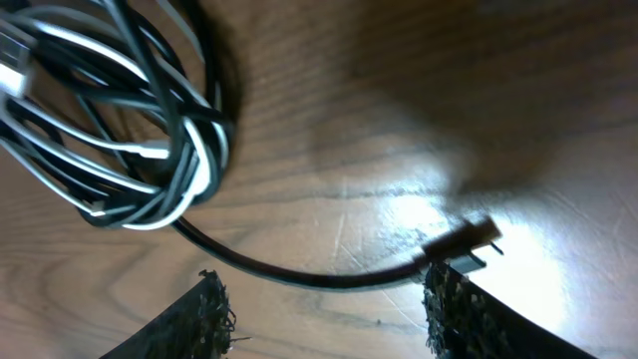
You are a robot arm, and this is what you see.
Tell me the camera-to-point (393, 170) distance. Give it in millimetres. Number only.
115
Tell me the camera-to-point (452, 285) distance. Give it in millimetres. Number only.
78
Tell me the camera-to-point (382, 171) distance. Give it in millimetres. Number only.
117
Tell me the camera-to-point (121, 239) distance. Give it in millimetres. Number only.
211
